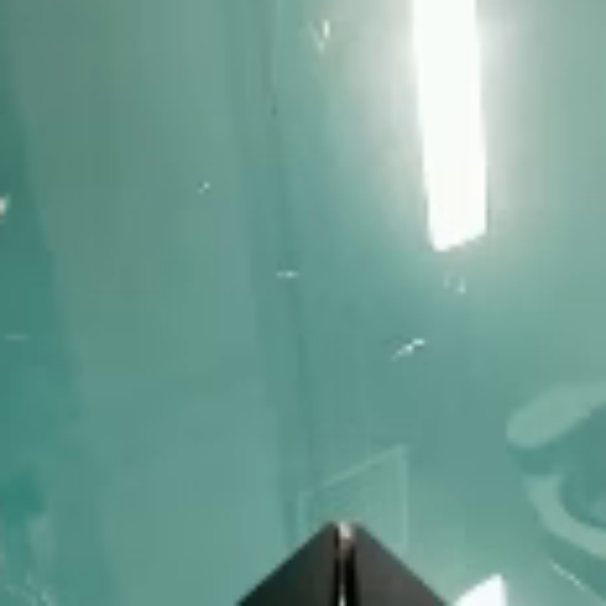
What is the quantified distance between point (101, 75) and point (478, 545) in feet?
0.648

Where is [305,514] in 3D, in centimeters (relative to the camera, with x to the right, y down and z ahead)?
(0.1, 5.9, 35.0)

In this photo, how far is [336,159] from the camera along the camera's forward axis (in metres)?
0.324

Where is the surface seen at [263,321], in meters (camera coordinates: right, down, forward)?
(-0.010, 0.005, 0.324)

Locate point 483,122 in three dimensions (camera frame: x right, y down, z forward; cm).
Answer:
(5.0, -5.0, 34.9)

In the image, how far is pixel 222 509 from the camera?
1.091ft

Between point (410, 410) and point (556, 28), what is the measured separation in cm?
11.6

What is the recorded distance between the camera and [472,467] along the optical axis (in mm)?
383

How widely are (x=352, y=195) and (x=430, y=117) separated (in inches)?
1.25

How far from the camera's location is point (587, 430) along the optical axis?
410 mm

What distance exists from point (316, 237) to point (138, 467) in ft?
0.244

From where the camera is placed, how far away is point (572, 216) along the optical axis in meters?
0.379

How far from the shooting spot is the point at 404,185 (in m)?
0.339

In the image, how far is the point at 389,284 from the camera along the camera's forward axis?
34.5cm

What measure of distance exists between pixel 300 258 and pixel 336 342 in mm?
28

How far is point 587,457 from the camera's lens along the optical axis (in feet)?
1.358

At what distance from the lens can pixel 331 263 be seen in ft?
1.089
